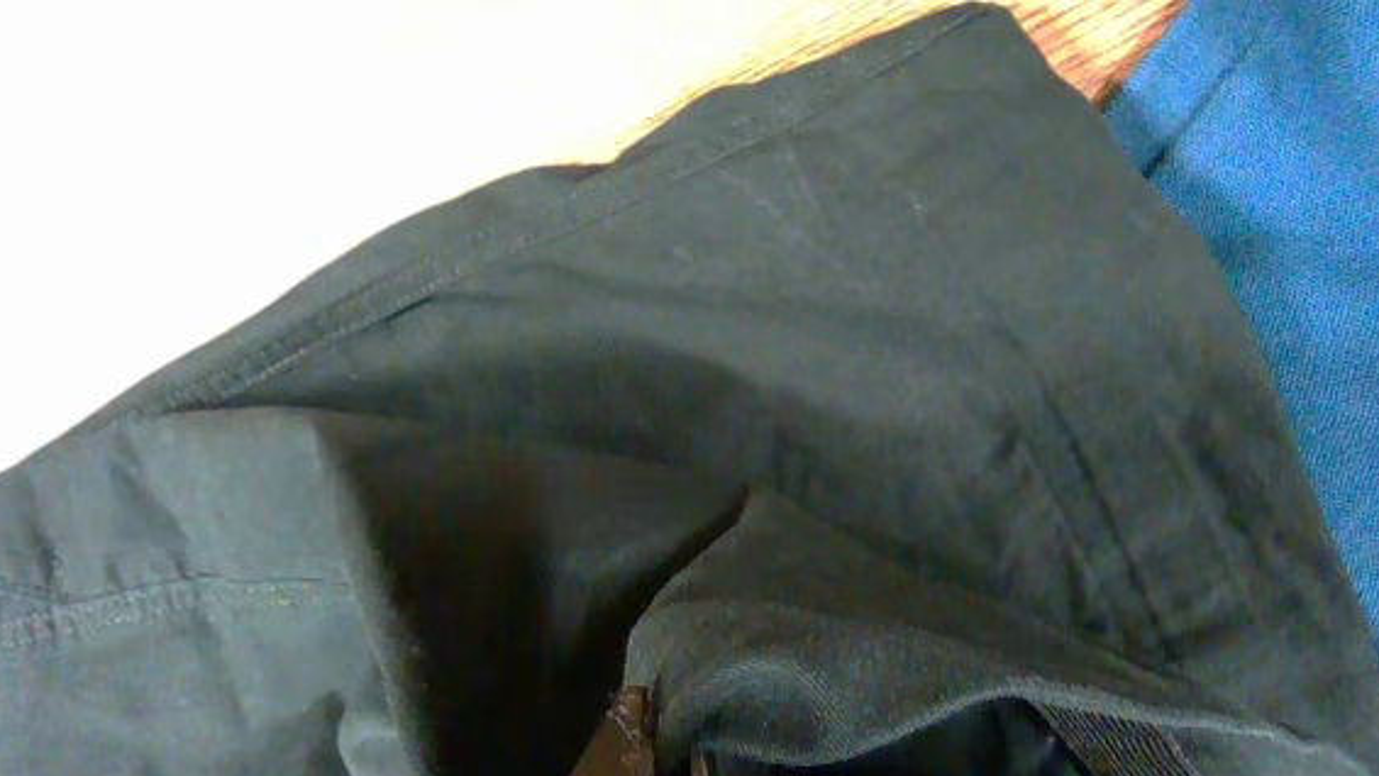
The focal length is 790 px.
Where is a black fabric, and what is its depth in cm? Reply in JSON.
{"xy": [767, 423], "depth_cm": 21.1}
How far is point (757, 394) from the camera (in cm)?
21.1
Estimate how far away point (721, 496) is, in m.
0.211
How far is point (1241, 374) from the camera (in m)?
0.189
